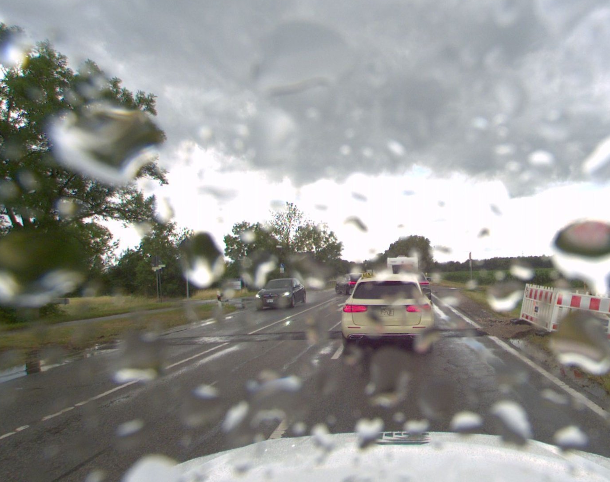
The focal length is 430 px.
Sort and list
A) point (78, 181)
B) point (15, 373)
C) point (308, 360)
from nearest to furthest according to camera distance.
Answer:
1. point (308, 360)
2. point (15, 373)
3. point (78, 181)

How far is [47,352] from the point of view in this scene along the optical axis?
12.0 m

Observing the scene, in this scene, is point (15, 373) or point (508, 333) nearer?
point (15, 373)

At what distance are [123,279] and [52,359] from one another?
66869 mm

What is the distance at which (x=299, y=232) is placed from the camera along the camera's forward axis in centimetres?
6539

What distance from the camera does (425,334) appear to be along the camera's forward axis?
291 inches

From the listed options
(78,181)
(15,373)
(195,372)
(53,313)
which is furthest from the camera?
(78,181)

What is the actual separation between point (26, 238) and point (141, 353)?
44.9 feet

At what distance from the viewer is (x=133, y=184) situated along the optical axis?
26267mm

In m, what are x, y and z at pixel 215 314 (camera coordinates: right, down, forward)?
(-3.59, 3.11, 19.26)

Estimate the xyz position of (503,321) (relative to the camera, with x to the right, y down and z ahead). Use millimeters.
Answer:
(5783, 2304, 11557)

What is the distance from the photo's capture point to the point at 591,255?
64.7ft

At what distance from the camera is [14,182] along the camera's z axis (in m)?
21.6

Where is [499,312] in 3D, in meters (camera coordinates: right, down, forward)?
(7.04, 2.55, 14.41)

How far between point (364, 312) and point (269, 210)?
55653mm

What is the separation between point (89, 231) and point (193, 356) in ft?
74.8

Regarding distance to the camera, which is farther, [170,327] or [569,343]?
[170,327]

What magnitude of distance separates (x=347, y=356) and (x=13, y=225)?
2189 cm

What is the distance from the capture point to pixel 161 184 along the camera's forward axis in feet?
75.7

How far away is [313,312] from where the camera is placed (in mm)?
16959

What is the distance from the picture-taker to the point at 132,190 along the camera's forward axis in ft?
83.6

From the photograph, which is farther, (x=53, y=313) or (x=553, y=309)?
(x=53, y=313)

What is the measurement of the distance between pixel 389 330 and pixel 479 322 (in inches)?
204
